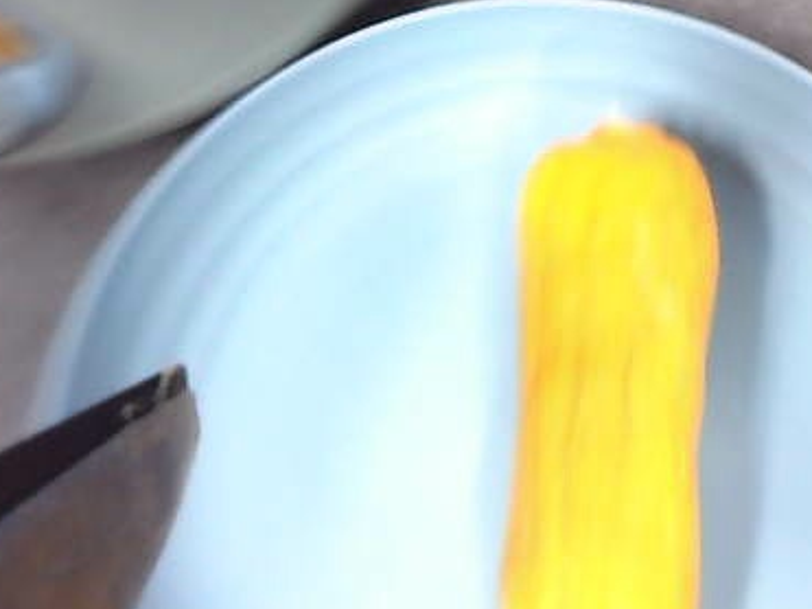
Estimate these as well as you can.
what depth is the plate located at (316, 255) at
Roughly 23.0 cm
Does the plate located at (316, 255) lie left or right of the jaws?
Left
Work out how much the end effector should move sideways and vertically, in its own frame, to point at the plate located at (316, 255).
Left: 5.3 cm, then down: 2.2 cm
